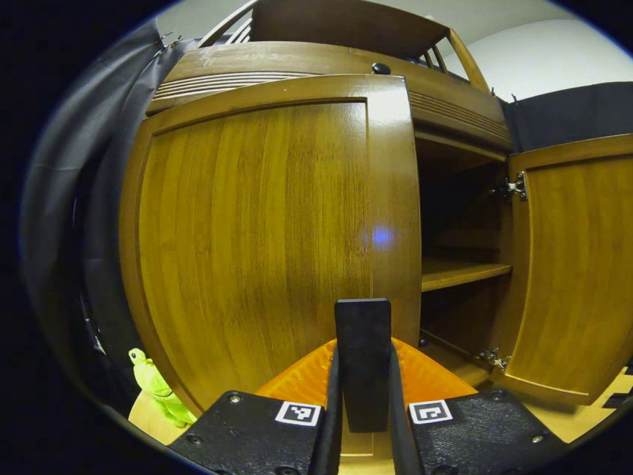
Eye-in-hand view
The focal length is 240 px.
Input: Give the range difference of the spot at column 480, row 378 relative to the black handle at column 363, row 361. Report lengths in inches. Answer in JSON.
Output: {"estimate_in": 7.6}
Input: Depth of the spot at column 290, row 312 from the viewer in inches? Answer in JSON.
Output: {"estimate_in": 5.8}
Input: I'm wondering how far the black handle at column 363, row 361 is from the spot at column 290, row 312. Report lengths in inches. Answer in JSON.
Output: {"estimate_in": 2.4}
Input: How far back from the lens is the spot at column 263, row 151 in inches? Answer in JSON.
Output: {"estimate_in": 5.8}
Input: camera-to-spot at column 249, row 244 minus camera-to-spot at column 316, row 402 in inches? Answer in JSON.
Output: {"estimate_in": 3.2}
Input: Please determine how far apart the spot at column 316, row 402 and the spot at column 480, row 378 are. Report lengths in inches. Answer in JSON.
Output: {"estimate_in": 18.4}
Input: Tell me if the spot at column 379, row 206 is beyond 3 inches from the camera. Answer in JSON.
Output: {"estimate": true}
